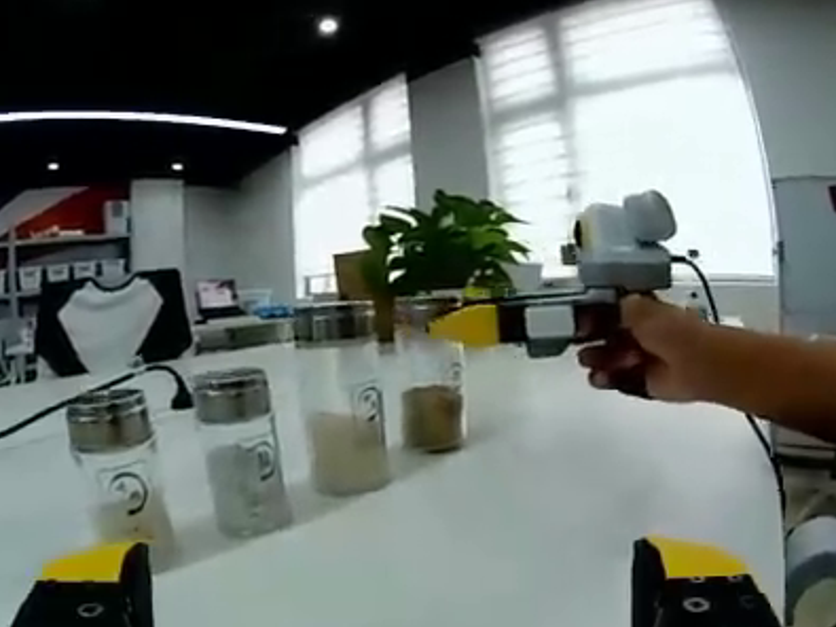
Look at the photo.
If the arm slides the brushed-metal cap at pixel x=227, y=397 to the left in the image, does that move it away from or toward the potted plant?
Away from.
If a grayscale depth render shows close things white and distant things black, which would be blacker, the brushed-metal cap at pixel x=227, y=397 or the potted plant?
The potted plant.
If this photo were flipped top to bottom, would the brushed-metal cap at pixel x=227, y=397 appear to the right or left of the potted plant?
Left.
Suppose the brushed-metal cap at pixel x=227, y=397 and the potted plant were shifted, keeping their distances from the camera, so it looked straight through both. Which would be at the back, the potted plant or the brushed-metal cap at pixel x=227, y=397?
The potted plant.
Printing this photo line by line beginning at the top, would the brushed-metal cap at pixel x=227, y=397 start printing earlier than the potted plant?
No.
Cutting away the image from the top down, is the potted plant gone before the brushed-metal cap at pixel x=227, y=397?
Yes.
